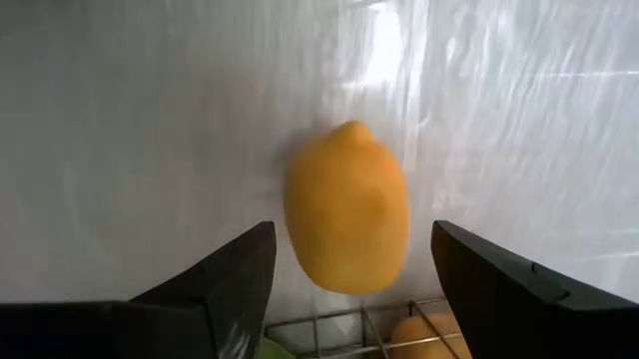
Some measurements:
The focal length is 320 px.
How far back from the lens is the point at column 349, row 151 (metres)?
0.131 m

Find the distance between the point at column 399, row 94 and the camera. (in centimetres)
15.7 cm

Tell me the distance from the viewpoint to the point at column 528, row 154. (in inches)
7.0 in

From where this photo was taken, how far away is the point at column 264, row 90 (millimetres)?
148 mm

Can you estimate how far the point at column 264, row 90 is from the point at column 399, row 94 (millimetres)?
65 mm

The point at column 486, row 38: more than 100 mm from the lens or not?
yes

